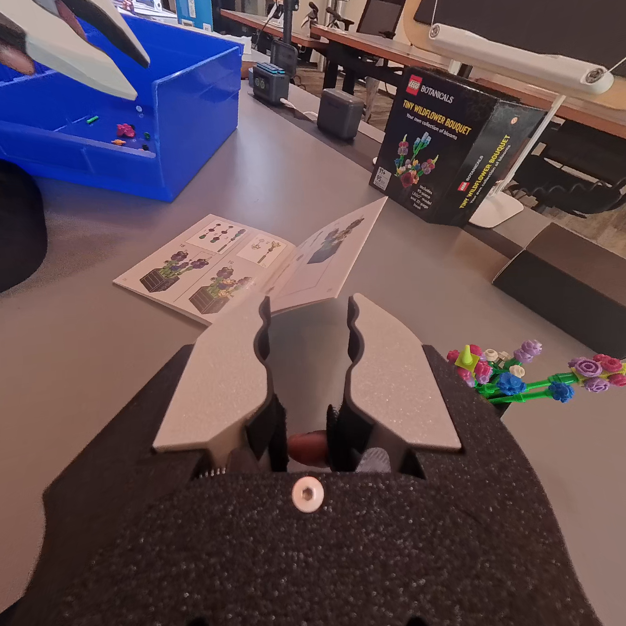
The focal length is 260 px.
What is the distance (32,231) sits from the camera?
208mm

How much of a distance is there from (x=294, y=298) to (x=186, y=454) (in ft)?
0.32

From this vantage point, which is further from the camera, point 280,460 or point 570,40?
point 570,40

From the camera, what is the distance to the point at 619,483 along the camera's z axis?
6.63 inches

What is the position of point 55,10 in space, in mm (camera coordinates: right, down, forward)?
(-179, -210, 182)

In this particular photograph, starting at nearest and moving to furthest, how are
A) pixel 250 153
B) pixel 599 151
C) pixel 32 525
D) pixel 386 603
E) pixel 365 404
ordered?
pixel 386 603
pixel 365 404
pixel 32 525
pixel 250 153
pixel 599 151

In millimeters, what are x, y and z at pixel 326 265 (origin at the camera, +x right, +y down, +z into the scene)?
(8, -28, 158)

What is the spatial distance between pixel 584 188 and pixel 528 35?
4.219ft

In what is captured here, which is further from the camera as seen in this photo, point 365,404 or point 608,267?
point 608,267

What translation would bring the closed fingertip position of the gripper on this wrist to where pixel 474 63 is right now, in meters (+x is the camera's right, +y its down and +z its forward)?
(0.204, -0.304, 0.183)

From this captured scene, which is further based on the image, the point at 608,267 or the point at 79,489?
the point at 608,267

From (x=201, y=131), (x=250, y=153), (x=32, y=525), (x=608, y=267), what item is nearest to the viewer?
(x=32, y=525)

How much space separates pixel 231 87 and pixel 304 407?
43.8 cm

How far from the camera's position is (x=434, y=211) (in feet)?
1.10

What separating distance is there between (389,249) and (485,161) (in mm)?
142

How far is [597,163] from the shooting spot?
124.9 cm

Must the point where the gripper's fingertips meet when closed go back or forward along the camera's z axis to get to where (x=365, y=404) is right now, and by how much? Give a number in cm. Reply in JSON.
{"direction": "back", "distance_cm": 7.3}

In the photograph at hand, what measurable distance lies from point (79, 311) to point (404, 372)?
215 millimetres

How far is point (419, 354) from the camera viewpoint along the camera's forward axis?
9.0cm

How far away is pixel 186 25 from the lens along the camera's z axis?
60.0 cm

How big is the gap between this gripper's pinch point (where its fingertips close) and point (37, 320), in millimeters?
181

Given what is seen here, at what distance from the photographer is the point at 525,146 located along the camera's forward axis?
14.00 inches

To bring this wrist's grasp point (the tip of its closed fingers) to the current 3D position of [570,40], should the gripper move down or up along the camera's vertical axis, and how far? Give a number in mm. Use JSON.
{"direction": "up", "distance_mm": 272}

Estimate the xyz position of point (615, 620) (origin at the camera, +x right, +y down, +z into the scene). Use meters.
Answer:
(0.144, 0.147, 0.126)

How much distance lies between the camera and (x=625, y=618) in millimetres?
127

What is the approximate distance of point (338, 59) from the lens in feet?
5.82

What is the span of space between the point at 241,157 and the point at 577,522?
482 mm
